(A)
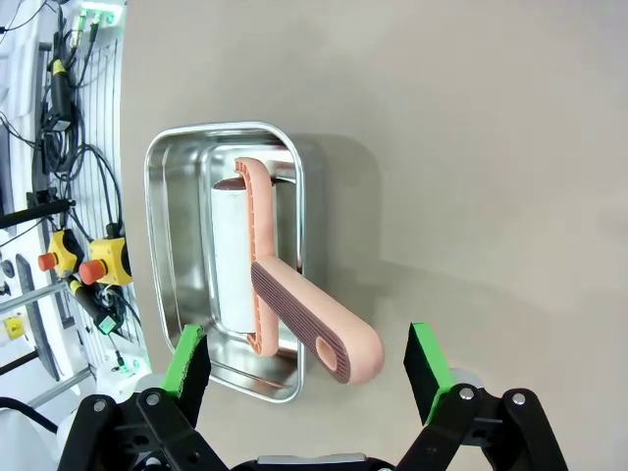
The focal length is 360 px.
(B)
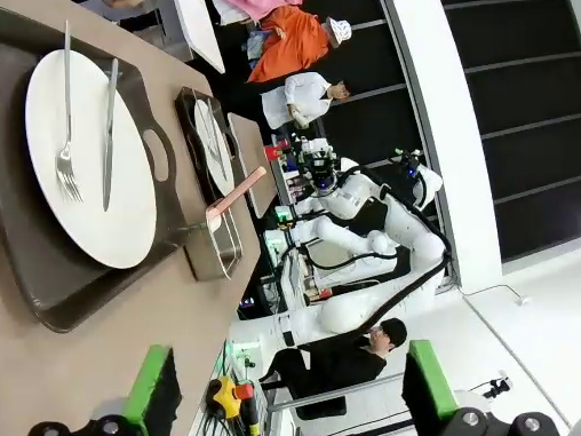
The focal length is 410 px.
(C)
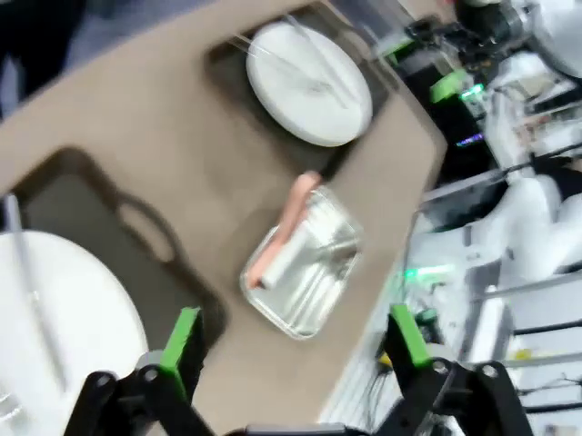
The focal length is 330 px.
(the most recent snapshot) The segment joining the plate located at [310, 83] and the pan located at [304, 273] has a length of 344mm.
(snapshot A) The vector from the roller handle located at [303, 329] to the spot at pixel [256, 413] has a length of 220mm.
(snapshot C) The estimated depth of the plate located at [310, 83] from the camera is 569mm.
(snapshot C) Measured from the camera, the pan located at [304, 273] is 477mm away.
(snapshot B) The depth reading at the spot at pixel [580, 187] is 4493mm.
